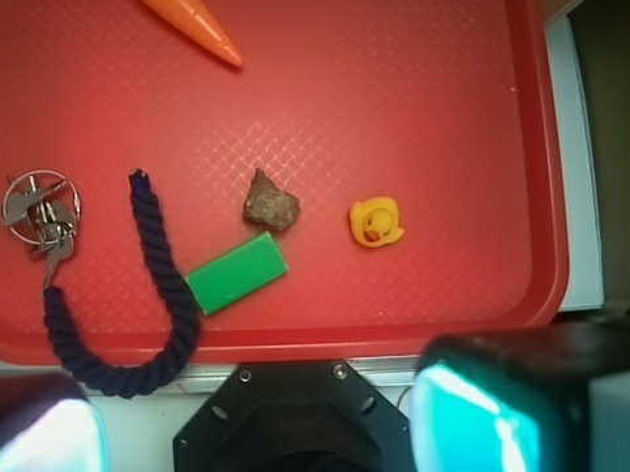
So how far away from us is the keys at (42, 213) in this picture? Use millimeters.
267
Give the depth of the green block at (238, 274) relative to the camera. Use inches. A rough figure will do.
11
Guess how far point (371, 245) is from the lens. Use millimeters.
300
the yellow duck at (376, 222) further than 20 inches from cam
No.
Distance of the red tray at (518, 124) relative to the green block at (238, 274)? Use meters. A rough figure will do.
0.23
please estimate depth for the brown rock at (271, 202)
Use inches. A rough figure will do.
11
